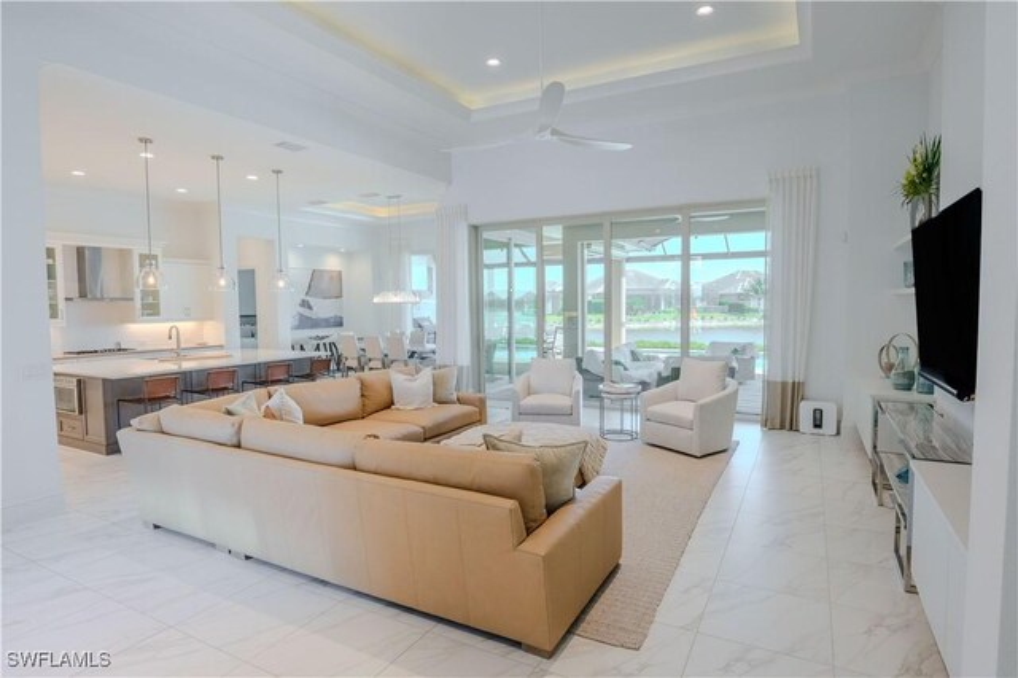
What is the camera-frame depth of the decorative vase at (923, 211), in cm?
468.8
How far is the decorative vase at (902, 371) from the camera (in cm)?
468.4
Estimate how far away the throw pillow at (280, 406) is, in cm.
427.0
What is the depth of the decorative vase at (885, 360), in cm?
538.5
